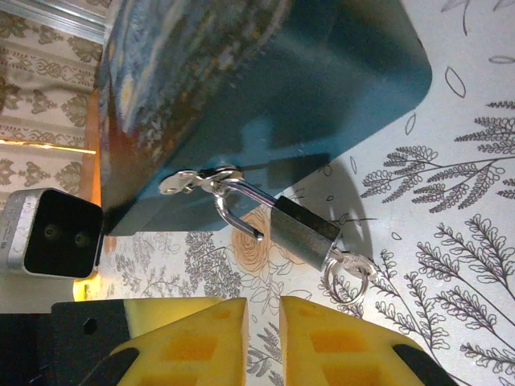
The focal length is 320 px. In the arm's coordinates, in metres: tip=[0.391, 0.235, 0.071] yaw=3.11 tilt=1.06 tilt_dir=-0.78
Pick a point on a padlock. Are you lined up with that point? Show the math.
Padlock: pixel (304, 232)
Spot straight below the gripper: (373, 295)
Gap right in the picture: about -0.012 m
Gap up in the picture: about 0.026 m
Picture right, in the arm's axes = (cos(yaw), sin(yaw)) = (cos(3.11), sin(3.11)) = (-1.000, 0.032)
Picture up, in the arm's axes = (-sin(yaw), cos(yaw)) = (-0.032, -1.000)
Move = gap right * picture right + gap up * picture up = -0.012 * (-1.000, 0.032) + 0.026 * (-0.032, -1.000) = (0.011, -0.026) m
Goal = tip + move = (0.391, 0.235) + (0.011, -0.026) = (0.402, 0.209) m
Length of the move = sqrt(0.011^2 + (-0.026)^2) = 0.028 m
Lined up (within 0.02 m)? 0.028 >= 0.02, so no
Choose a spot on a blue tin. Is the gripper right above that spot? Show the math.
Blue tin: pixel (322, 72)
Spot straight below the gripper: (373, 295)
Gap right in the picture: about 0.027 m, ignoring height (the point only appears left of the landing spot because of the viewpoint)
Gap up in the picture: about 0.066 m
Picture right, in the arm's axes = (cos(yaw), sin(yaw)) = (cos(3.11), sin(3.11)) = (-1.000, 0.032)
Picture up, in the arm's axes = (-sin(yaw), cos(yaw)) = (-0.032, -1.000)
Move = gap right * picture right + gap up * picture up = 0.027 * (-1.000, 0.032) + 0.066 * (-0.032, -1.000) = (-0.029, -0.065) m
Goal = tip + move = (0.391, 0.235) + (-0.029, -0.065) = (0.362, 0.170) m
Length of the move = sqrt((-0.029)^2 + (-0.065)^2) = 0.071 m
Lined up (within 0.02 m)? 0.071 >= 0.02, so no
